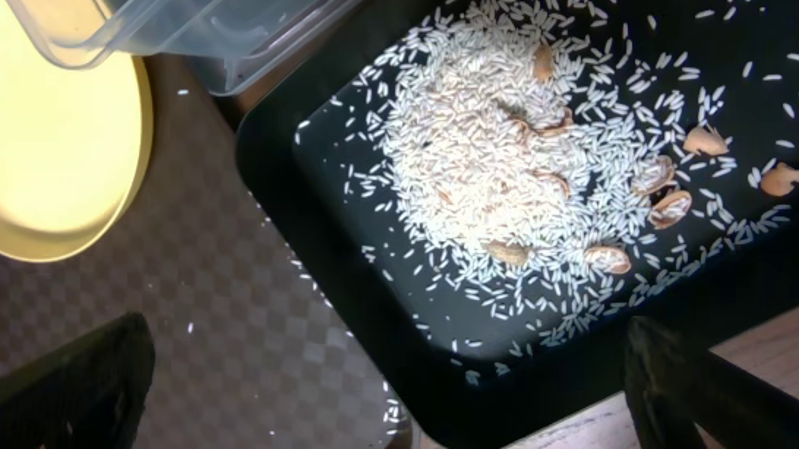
The gap between the jaw tips and the black tray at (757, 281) is about 176 mm.
